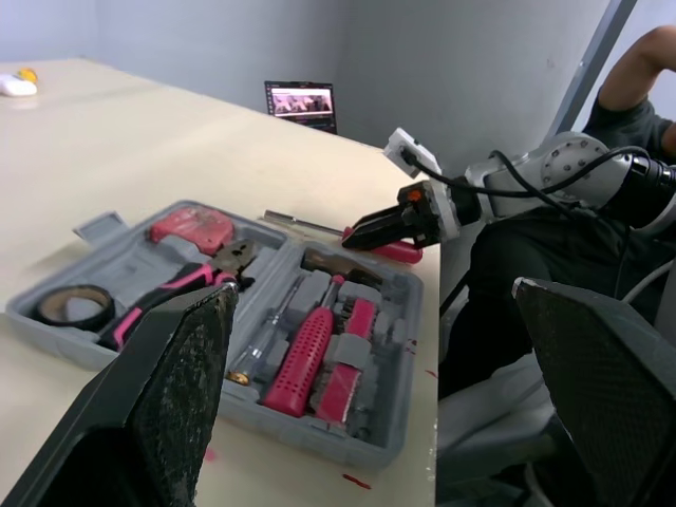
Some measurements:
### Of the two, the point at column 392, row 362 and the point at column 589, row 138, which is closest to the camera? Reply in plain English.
Should be the point at column 392, row 362.

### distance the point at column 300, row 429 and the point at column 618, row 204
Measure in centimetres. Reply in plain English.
Roughly 32.5 cm.

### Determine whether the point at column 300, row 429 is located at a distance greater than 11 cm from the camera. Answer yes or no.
yes

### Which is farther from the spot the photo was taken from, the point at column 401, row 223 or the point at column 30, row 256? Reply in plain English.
the point at column 401, row 223

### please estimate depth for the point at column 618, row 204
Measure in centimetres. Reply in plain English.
About 35.5 cm.

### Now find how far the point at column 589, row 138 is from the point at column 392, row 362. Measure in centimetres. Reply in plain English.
Roughly 24.6 cm in a straight line.

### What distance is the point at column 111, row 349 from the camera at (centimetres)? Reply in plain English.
The point at column 111, row 349 sits about 23.8 cm away.

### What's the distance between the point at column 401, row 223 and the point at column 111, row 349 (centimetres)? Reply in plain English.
Around 26.7 cm.

